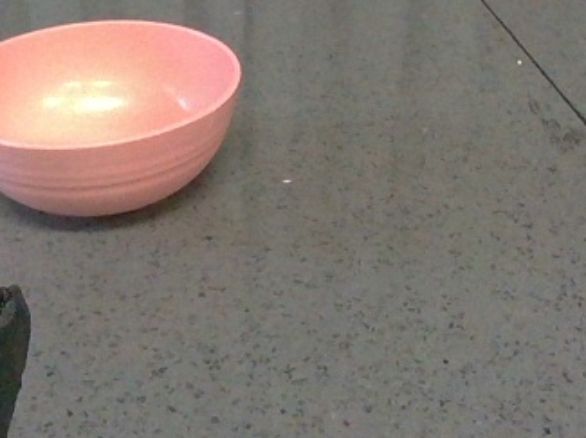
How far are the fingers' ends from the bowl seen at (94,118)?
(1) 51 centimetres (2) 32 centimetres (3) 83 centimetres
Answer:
(2) 32 centimetres
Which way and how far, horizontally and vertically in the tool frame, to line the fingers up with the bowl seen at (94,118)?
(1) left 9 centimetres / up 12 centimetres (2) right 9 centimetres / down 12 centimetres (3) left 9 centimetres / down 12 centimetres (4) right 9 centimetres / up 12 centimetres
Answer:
(3) left 9 centimetres / down 12 centimetres
